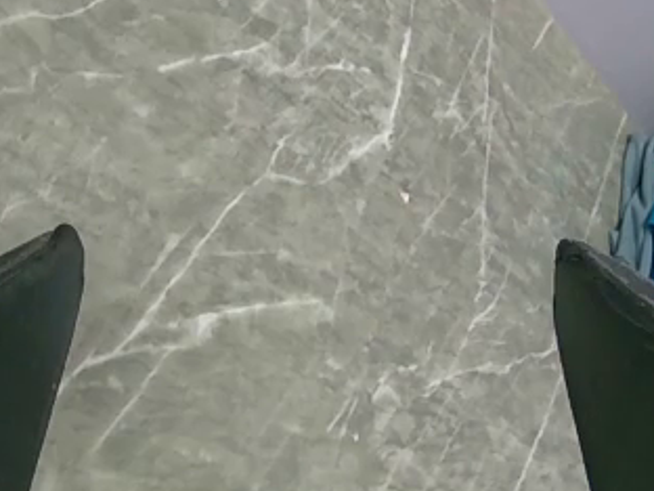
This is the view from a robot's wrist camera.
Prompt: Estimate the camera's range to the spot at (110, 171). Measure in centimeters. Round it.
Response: 38 cm

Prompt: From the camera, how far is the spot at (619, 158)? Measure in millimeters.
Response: 796 mm

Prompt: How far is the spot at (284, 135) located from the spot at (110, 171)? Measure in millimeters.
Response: 118 mm

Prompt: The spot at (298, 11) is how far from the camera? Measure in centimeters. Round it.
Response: 49 cm

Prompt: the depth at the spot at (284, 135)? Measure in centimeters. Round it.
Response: 47 cm

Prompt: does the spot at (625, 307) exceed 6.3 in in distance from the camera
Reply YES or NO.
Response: NO

